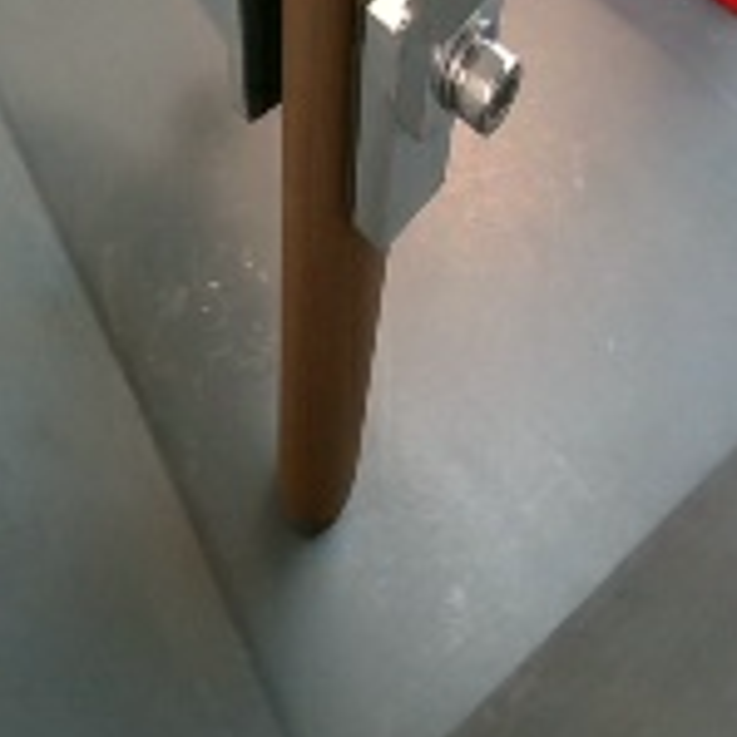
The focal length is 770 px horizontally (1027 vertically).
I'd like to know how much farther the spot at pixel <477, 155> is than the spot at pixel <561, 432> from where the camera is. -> 4.1 centimeters
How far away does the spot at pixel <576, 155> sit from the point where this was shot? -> 30.0 centimeters
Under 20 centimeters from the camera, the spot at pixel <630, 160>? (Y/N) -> N
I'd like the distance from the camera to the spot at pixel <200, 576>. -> 21.3 centimeters
